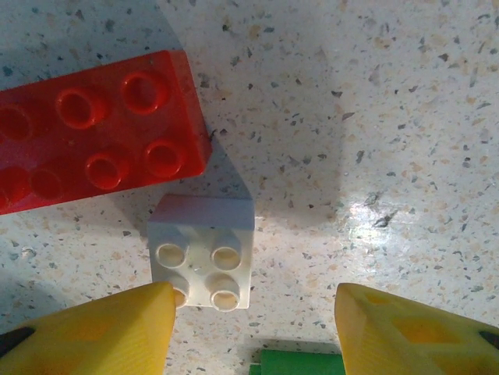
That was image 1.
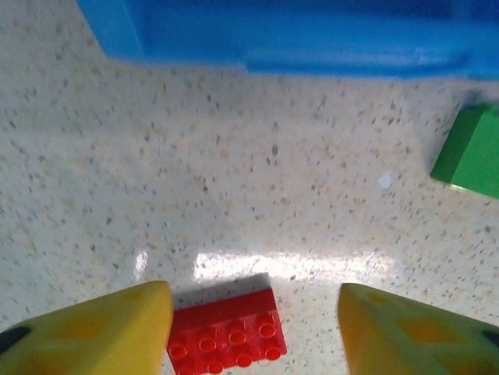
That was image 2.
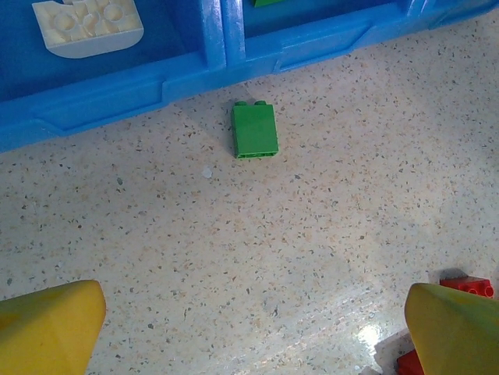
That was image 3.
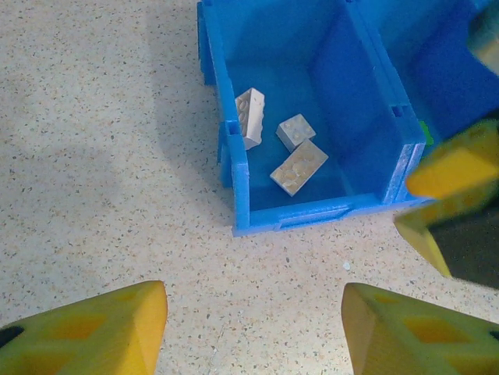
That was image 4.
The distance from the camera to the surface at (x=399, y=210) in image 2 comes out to 170 mm.
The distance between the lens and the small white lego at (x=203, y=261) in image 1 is 95 mm.
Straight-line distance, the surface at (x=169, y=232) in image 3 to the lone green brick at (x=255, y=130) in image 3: 99 mm.
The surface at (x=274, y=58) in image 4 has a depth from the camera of 393 mm.
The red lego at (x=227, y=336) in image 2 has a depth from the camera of 160 mm.
